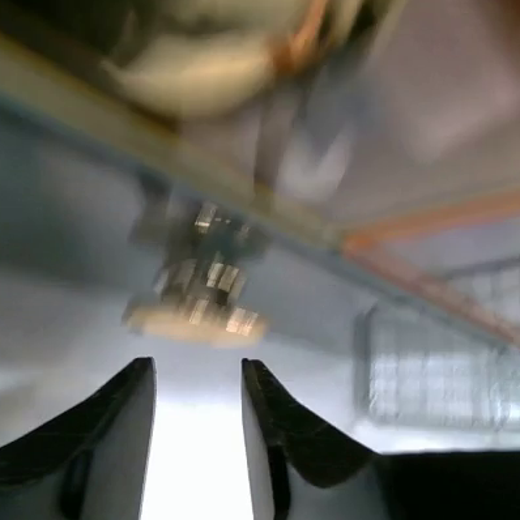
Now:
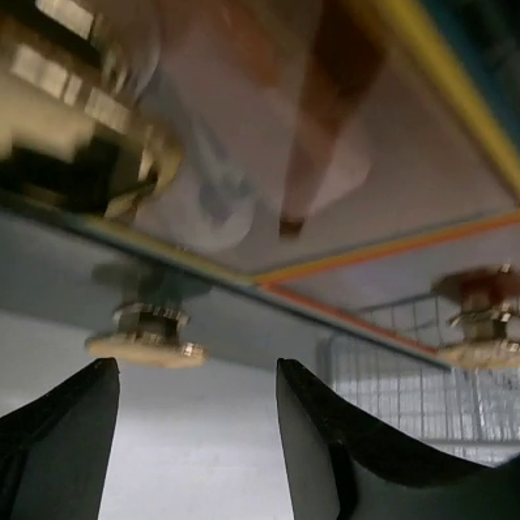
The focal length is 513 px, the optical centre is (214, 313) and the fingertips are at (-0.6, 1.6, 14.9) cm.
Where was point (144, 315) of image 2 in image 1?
[196, 275]
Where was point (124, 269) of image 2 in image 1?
[177, 215]
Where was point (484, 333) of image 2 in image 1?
out of view
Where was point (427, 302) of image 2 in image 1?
[513, 270]
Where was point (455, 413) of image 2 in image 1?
[510, 398]
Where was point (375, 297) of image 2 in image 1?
[463, 261]
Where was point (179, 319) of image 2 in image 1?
[235, 281]
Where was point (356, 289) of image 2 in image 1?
[446, 250]
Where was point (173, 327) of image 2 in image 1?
[225, 294]
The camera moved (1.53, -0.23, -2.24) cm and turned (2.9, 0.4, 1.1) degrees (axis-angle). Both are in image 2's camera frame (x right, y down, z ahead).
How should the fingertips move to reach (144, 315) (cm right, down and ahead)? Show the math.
Match in image 1: (196, 275)
Lens distortion: small
Corrected for the turn = (196, 275) rotated by (-2.9, -0.4, -1.1) degrees = (192, 301)
Shift in x = 192 − 144 = 48 px
Pixels from centre = 192 − 214 = -22 px
Depth = (focal length × move right − pixels from centre × move ahead) / shift = (513 × 1.53 − (-22) × (-2.24)) / 48 = (784.89 − 49.28) / 48 = 735.61 / 48 = 15.3 cm
Right of the camera = (x − centre x) × depth / focal length = (144 − 214) × 15.3 / 513 = -2.1 cm
Down from the camera = (y − centre y) × depth / focal length = (315 − 313) × 15.3 / 513 = 0.1 cm
Offset = (right, down, depth) − fingertips = (-2.1, 0.1, 15.3) − (-0.6, 1.6, 14.9) = (-1.5, -1.5, 0.4) cm
Would closing now pinch that exact spot? maybe
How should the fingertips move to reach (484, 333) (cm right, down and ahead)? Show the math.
Match in image 1: out of view, so can't triangulate
Estimated depth ≈ 16.0 cm
Right of the camera = (x − centre x) × depth / focal length = (484 − 214) × 16.0 / 513 = 8.4 cm
Down from the camera = (y − centre y) × depth / focal length = (333 − 313) × 16.0 / 513 = 0.6 cm
Offset = (right, down, depth) − fingertips = (8.4, 0.6, 16.0) − (-0.6, 1.6, 14.9) = (9.0, -1.0, 1.1) cm
Would closing now pinch that exact spot? no
